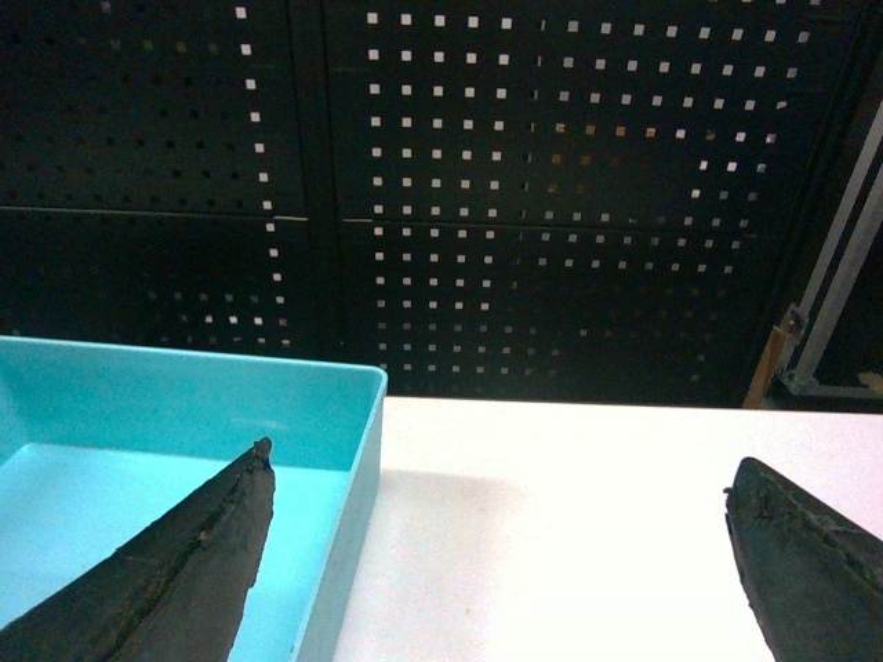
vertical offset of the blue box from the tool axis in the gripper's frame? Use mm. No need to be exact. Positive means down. +240
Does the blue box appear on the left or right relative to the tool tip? left
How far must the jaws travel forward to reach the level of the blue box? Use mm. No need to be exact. 228
